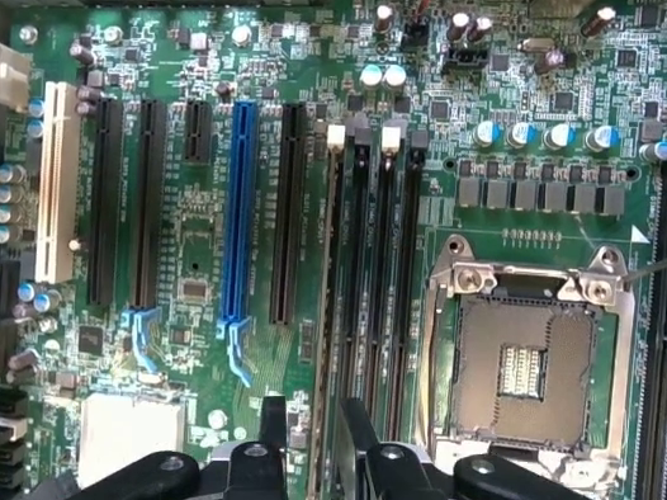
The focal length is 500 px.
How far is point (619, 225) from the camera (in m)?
0.19
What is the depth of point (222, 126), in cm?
21.5
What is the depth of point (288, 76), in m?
0.21
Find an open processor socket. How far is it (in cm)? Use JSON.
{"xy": [528, 358], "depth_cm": 19.5}
